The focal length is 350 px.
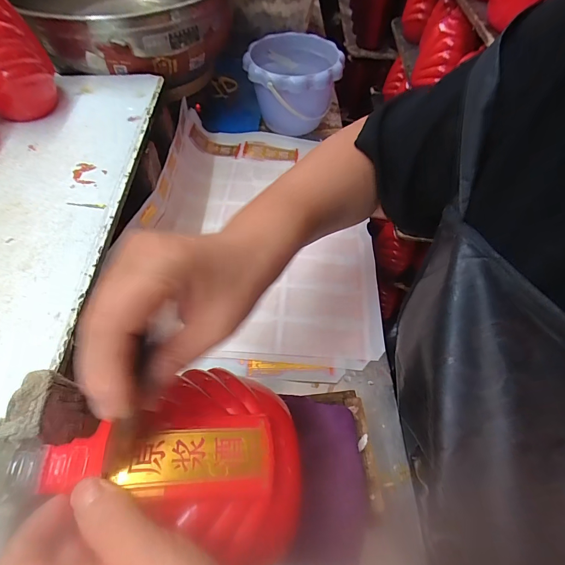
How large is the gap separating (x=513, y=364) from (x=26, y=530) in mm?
277

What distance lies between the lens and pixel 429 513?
29.7cm

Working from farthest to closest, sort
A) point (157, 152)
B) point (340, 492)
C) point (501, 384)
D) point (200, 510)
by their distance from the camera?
point (157, 152), point (340, 492), point (501, 384), point (200, 510)

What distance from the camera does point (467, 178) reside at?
9.21 inches

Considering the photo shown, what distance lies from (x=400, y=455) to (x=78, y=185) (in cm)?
41.6

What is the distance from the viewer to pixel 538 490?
0.193 meters

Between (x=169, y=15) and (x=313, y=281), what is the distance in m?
0.384

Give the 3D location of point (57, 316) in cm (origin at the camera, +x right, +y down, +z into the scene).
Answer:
(-17.7, 2.7, 27.4)

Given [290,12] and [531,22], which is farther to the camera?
[290,12]

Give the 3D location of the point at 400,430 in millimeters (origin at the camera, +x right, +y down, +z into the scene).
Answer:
(118, 148, 349)

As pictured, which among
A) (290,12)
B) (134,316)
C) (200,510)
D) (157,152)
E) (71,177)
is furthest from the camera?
(290,12)

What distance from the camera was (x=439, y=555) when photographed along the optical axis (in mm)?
291

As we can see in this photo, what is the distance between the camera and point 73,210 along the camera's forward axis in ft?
1.099

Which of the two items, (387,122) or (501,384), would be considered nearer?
(501,384)

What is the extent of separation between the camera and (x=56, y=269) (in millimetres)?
297

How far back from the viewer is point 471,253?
22.5 cm

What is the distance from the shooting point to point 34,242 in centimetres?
31.6

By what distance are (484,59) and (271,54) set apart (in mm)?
494

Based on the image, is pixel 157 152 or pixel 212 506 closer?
pixel 212 506

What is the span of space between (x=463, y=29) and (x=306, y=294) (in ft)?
1.744

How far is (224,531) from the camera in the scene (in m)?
0.191

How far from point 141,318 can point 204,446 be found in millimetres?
92

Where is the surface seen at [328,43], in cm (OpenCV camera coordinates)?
(7.8, -40.7, 59.4)
